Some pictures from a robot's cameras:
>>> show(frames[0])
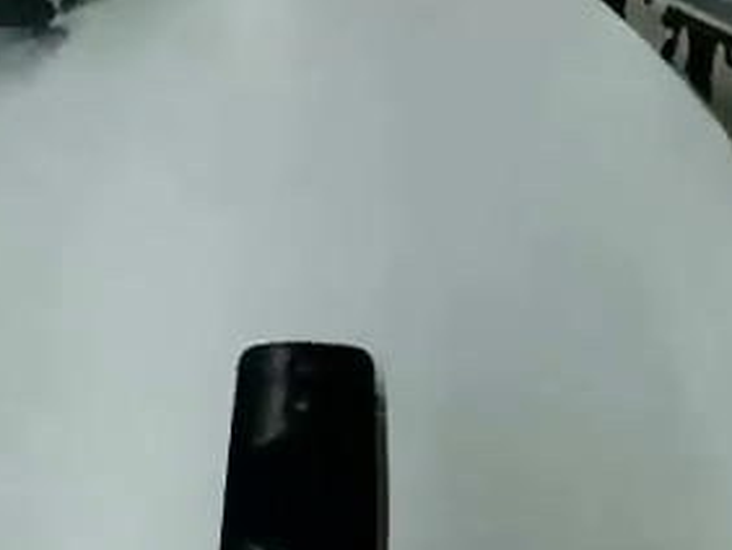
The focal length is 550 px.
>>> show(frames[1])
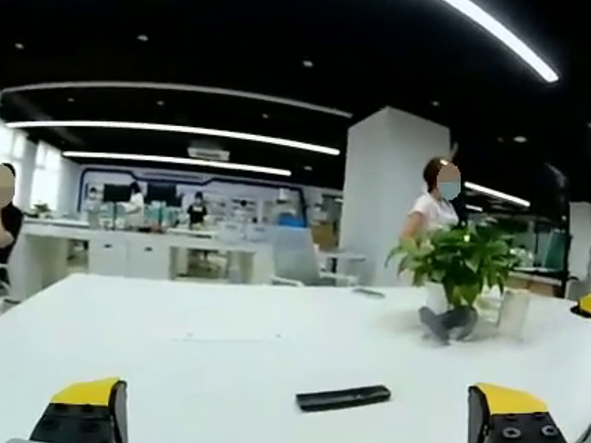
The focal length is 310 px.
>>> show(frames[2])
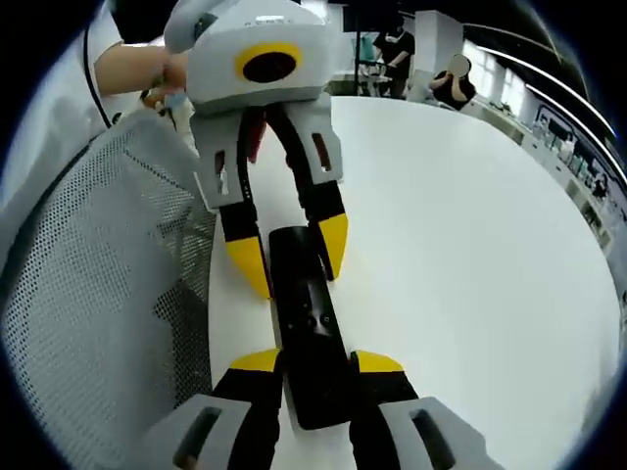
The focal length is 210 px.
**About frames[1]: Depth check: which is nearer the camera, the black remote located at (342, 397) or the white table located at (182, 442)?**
Closer: the white table

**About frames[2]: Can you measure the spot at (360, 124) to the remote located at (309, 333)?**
That's roughly 16.3in.

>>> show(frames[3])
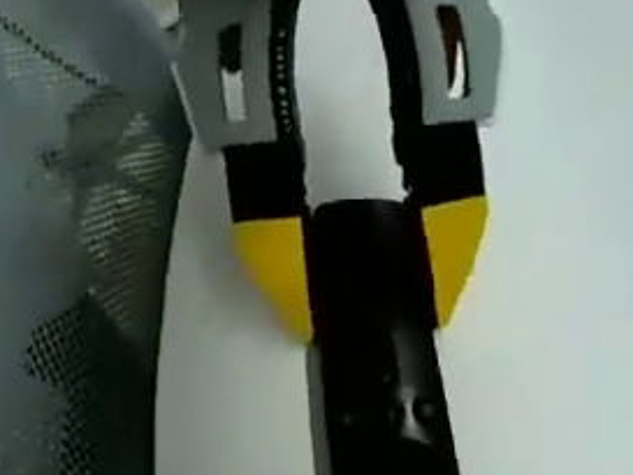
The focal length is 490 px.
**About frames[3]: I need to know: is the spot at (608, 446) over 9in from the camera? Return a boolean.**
False

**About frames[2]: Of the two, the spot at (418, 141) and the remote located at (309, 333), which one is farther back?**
The spot at (418, 141), I'd say.

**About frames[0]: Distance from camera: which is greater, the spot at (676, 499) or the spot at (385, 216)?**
The spot at (385, 216) is the farther one.

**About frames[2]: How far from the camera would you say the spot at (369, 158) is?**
I'd say 10.9in.

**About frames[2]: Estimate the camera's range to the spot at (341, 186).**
9.2in.

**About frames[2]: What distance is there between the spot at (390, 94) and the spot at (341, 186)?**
My estimate is 88.6in.

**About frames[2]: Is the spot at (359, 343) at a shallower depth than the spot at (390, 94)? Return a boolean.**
True

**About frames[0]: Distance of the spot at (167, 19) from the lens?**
It's about 13.1in away.

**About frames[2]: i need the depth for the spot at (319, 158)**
I'd say 5.2in.

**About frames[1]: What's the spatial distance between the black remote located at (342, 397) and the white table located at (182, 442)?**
Approximately 9.6in.

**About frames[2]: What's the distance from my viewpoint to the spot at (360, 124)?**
14.7in from the camera.

